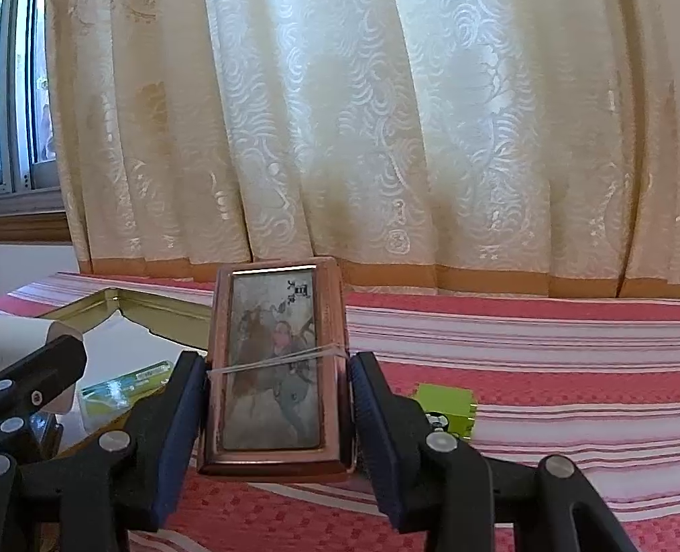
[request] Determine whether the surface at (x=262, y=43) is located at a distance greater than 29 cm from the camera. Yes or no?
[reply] Yes
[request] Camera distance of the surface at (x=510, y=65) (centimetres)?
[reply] 39.3 cm.
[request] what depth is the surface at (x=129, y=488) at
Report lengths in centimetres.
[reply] 6.3 cm or so.
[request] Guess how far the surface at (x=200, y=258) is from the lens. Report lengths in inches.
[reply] 22.1 in, roughly.
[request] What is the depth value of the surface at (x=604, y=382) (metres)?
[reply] Depth: 0.299 m.
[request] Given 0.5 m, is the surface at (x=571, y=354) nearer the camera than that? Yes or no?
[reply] Yes
